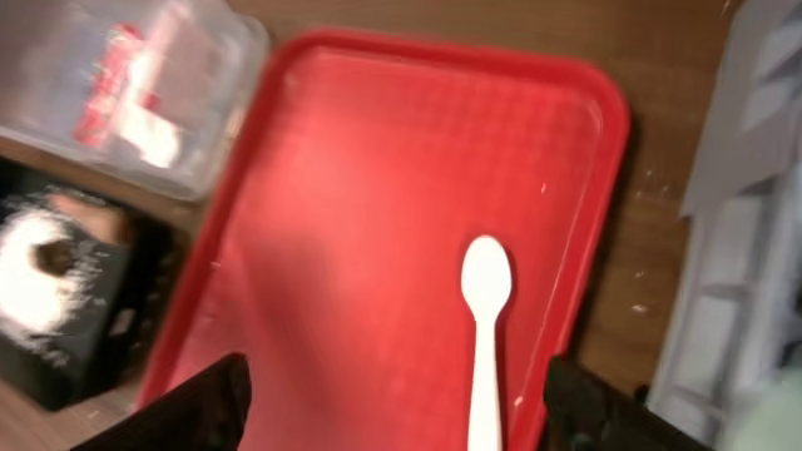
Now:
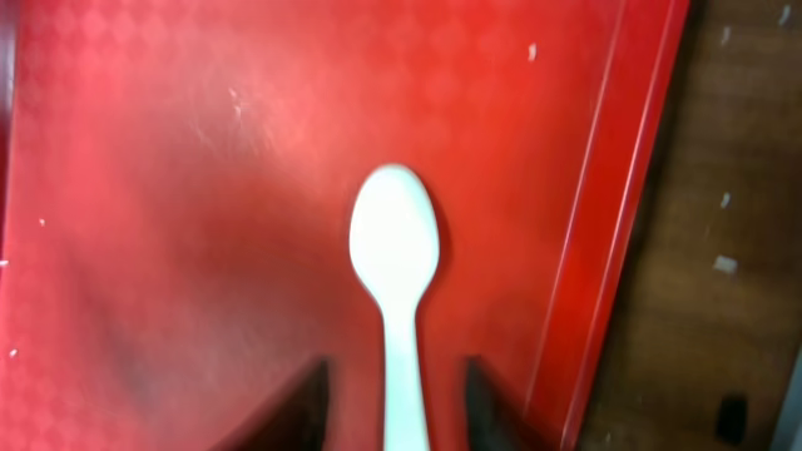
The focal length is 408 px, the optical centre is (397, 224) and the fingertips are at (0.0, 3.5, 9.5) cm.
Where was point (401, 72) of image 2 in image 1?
[480, 189]
